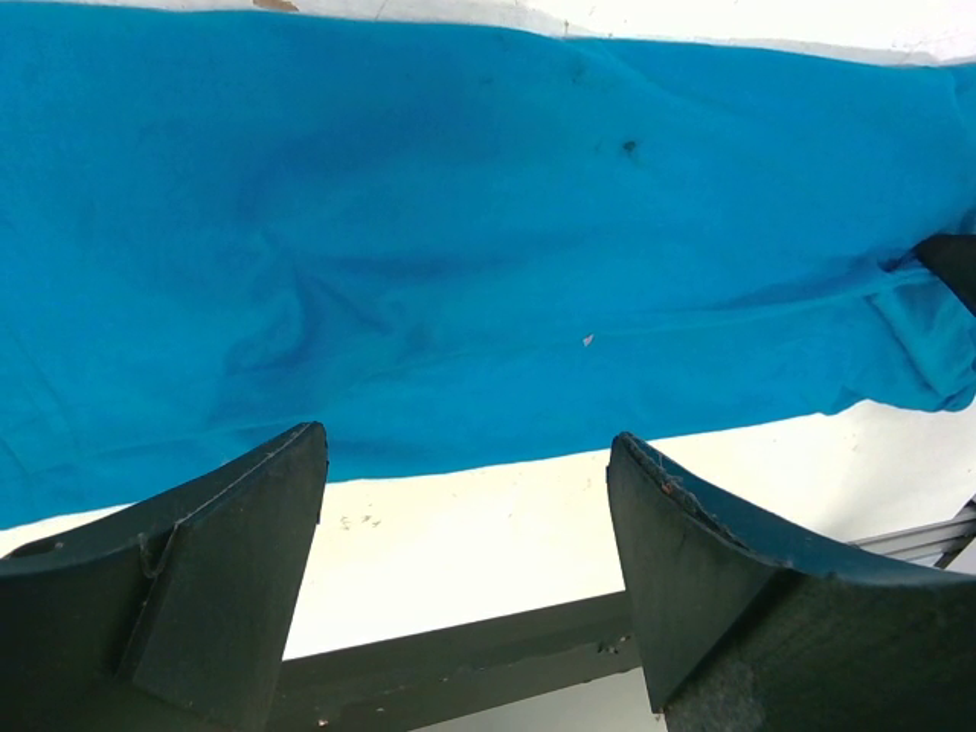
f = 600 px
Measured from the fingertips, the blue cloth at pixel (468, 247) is 11.0 centimeters away.
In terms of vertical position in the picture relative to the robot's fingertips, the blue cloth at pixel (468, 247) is further up.
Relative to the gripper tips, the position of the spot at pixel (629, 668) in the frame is lower.
